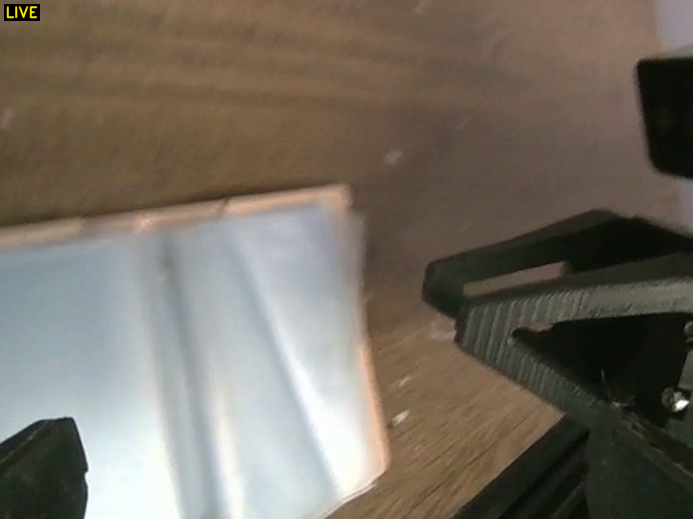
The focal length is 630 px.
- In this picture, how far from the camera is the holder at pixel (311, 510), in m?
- approximately 0.210 m
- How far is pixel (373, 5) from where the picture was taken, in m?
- approximately 0.252 m
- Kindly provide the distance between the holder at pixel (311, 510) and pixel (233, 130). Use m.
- approximately 0.126 m
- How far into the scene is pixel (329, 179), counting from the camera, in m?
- approximately 0.227 m
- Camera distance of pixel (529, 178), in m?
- approximately 0.358 m
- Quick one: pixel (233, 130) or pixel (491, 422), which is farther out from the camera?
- pixel (491, 422)
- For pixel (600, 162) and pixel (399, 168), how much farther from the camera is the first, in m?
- approximately 0.191 m
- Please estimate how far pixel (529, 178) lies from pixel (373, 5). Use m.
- approximately 0.153 m
